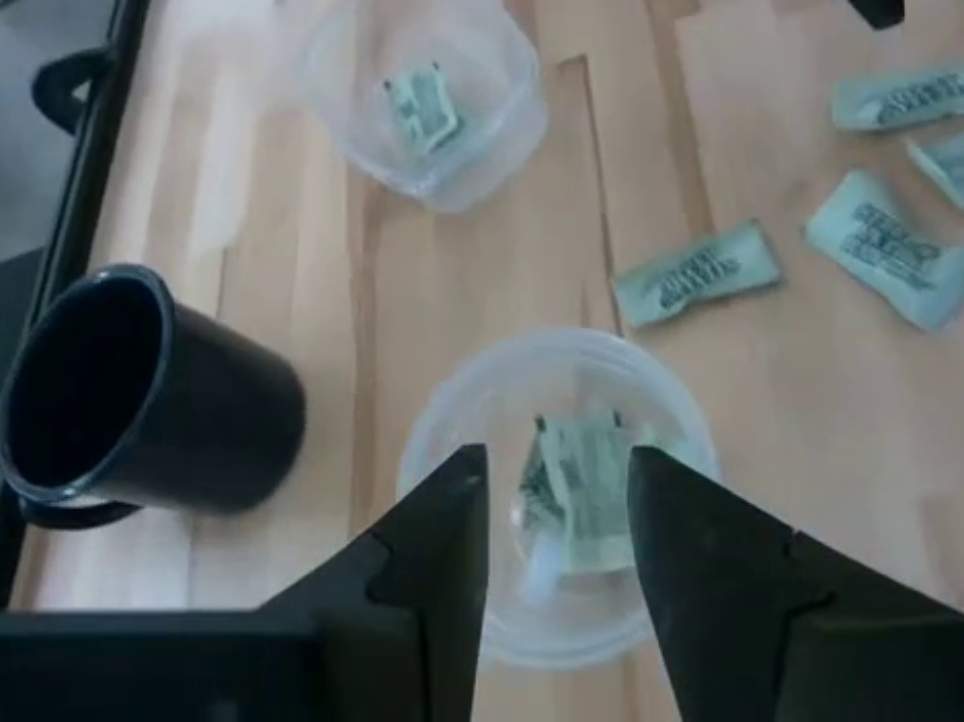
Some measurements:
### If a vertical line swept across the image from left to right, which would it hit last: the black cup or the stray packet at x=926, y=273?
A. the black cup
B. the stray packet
B. the stray packet

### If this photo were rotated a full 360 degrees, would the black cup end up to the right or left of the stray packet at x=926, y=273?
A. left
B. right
A. left

